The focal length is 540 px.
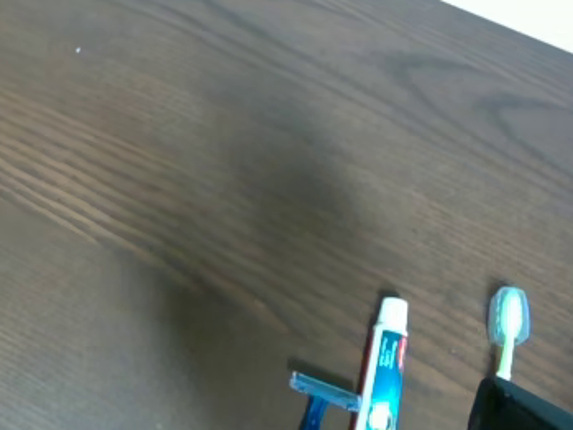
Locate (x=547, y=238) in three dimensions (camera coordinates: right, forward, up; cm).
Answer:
(19.2, 42.9, -1.8)

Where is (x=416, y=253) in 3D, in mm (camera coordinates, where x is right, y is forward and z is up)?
(90, 396, -28)

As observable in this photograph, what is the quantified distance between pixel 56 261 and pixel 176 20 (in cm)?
22.9

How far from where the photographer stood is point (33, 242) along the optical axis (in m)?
0.330

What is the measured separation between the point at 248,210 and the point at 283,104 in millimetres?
99

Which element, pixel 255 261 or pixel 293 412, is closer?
pixel 293 412

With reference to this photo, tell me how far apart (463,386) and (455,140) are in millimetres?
192

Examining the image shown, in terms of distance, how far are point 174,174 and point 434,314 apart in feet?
0.667

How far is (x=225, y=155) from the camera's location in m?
0.394

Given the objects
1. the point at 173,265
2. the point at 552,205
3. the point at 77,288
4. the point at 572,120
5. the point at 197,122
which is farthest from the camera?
the point at 572,120

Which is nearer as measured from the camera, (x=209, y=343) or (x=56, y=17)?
(x=209, y=343)

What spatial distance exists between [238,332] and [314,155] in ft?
0.489

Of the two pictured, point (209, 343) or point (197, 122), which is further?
point (197, 122)

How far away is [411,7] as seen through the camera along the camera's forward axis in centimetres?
50.6

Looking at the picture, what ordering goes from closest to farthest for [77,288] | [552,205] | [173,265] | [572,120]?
[77,288] → [173,265] → [552,205] → [572,120]

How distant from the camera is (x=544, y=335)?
0.393m

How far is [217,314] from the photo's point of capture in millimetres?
342

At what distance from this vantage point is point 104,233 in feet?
1.133

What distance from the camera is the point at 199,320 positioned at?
337 mm

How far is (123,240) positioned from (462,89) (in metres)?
0.310

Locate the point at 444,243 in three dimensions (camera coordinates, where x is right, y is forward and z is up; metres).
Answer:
(0.111, 0.406, -0.021)

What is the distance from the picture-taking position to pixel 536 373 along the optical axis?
37.9 centimetres

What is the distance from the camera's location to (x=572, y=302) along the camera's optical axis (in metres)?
0.410
